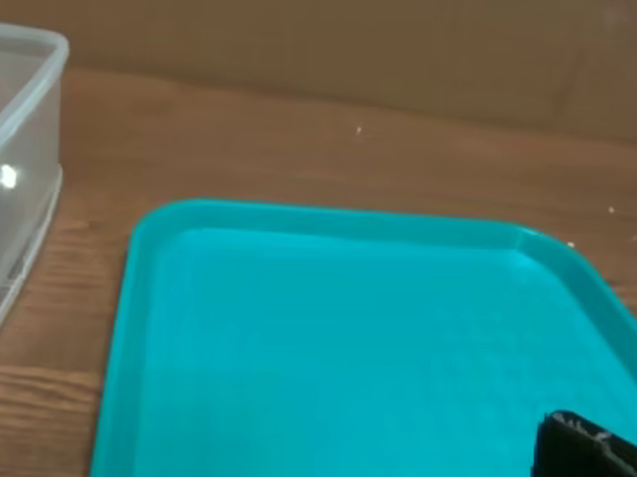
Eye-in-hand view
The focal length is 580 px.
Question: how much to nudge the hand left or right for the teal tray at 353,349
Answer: It comes to 50 millimeters to the right.

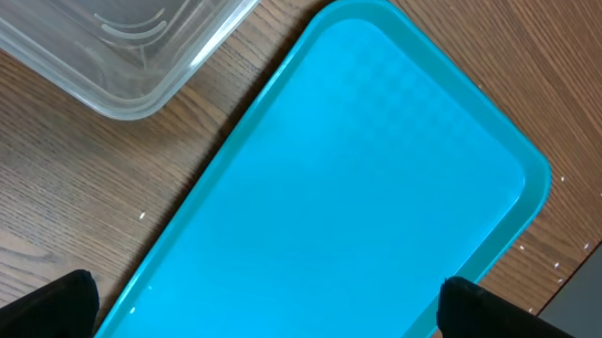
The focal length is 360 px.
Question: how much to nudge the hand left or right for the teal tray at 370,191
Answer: It comes to 89 millimeters to the right.

